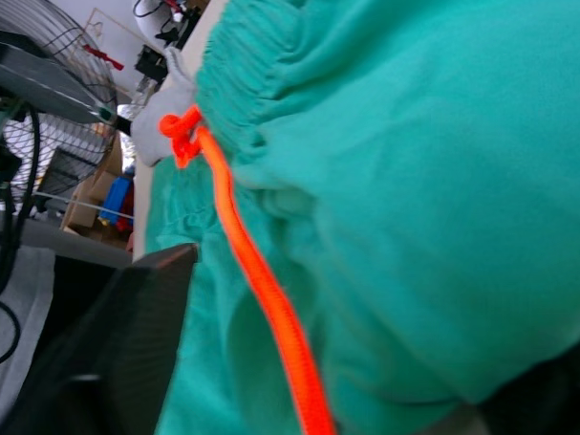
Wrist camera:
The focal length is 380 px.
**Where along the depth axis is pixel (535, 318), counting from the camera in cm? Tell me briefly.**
Judging by eye, pixel (535, 318) is 6.3 centimetres from the camera.

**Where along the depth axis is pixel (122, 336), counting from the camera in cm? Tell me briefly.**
Judging by eye, pixel (122, 336) is 6.2 centimetres from the camera.

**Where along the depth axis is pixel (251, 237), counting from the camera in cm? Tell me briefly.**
Judging by eye, pixel (251, 237) is 11.3 centimetres from the camera.

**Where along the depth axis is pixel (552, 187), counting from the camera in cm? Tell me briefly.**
Judging by eye, pixel (552, 187) is 6.2 centimetres from the camera.

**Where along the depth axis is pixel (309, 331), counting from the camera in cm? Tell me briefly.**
Judging by eye, pixel (309, 331) is 9.3 centimetres from the camera.

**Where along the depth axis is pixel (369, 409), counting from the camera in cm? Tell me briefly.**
Judging by eye, pixel (369, 409) is 7.3 centimetres from the camera.

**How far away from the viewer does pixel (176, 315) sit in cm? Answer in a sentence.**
Relative to the camera, pixel (176, 315) sits at a depth of 8.4 centimetres.

